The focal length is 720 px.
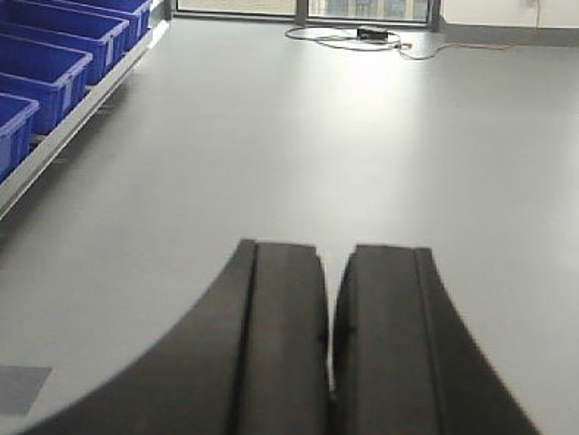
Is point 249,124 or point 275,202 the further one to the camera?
point 249,124

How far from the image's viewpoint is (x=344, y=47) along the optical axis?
3.900 metres

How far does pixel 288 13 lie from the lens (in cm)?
440.3

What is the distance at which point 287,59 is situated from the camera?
3.654 meters

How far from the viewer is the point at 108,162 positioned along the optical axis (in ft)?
7.983

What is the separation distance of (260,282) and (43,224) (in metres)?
2.037

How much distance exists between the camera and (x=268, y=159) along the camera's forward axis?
8.173ft

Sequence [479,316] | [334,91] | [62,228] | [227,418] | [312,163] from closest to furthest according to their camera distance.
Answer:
[227,418] < [479,316] < [62,228] < [312,163] < [334,91]

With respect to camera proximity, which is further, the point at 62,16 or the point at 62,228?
the point at 62,16

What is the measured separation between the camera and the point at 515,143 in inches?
105.33

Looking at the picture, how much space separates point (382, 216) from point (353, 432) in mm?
2043

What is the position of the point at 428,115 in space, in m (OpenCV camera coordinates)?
(0.569, -0.417, 2.930)

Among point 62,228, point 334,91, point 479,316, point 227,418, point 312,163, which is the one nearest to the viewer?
point 227,418

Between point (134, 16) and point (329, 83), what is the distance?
946 millimetres

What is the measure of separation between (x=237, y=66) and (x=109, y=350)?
2211 mm

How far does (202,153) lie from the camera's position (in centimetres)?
251.9

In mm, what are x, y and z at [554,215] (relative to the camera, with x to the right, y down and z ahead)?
(785, -7, 2144)

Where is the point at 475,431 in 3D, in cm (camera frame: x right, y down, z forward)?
(2.1, 2.4, 8.6)

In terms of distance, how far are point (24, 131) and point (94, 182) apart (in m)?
0.464

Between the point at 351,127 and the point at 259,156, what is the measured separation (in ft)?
1.574

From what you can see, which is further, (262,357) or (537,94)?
(537,94)

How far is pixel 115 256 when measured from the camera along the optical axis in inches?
74.68

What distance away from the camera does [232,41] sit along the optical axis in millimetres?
3938
